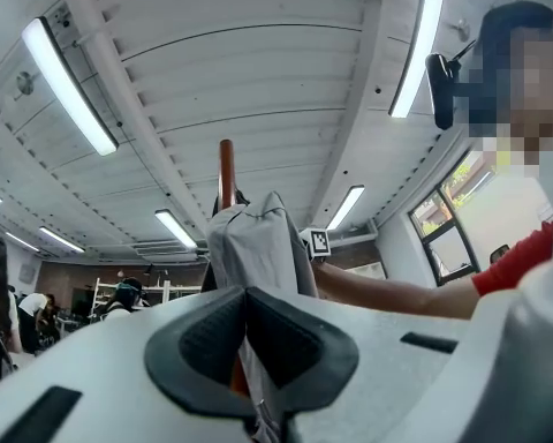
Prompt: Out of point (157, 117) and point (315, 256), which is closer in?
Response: point (315, 256)

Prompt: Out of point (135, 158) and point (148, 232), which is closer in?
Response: point (135, 158)

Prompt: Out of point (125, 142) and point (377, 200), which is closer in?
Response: point (125, 142)

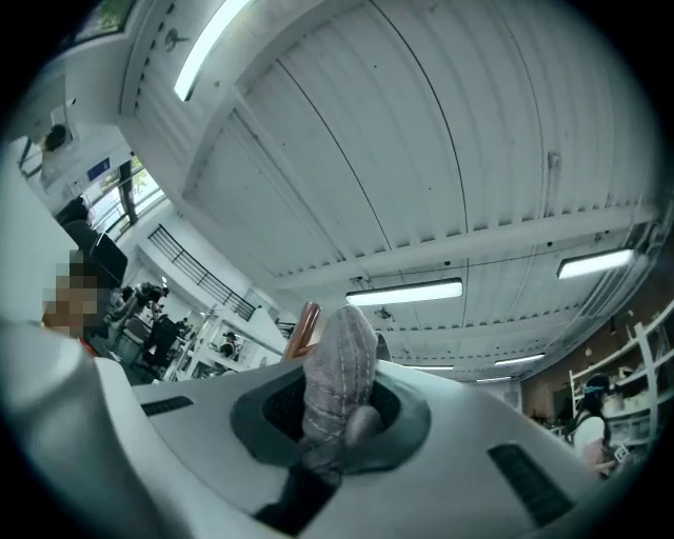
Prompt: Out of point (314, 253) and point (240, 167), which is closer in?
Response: point (240, 167)

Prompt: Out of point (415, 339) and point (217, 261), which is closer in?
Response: point (415, 339)

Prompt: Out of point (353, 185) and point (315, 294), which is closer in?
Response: point (353, 185)

